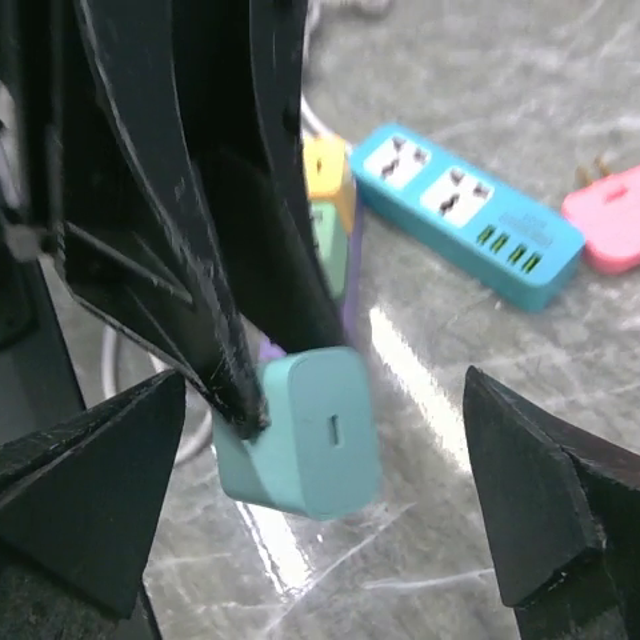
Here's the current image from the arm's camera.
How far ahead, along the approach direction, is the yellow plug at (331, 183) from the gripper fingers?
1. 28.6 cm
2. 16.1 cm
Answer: 2
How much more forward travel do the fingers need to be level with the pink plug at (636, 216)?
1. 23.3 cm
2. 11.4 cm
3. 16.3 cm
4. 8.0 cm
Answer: 3
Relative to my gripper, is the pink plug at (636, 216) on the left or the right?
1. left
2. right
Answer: 2
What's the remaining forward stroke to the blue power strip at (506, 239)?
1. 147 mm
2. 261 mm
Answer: 1
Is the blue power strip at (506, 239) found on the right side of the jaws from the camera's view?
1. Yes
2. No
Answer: 1
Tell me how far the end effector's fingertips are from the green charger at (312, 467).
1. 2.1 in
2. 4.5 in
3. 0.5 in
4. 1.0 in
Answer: 4
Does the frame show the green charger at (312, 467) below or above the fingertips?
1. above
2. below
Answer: 2
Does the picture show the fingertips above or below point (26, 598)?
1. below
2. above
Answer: 2
